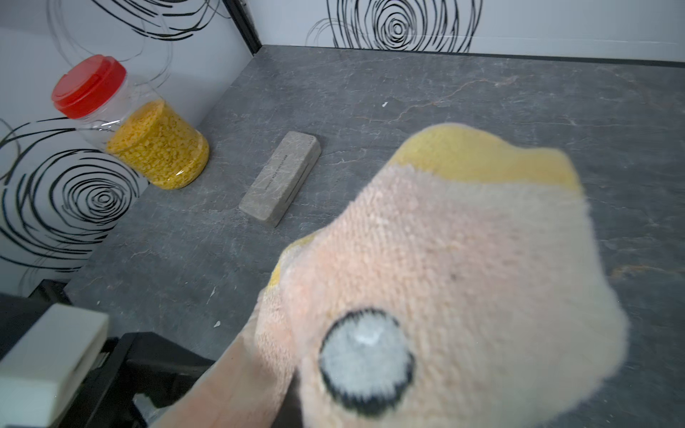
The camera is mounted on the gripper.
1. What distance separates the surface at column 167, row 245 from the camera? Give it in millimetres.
444 millimetres
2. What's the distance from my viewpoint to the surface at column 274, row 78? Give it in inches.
22.9 inches
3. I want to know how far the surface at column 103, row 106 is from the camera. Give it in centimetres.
35.8 centimetres
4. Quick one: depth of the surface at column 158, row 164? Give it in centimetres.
44.1 centimetres
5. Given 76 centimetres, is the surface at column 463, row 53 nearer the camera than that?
yes
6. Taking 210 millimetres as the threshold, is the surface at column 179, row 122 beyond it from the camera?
yes
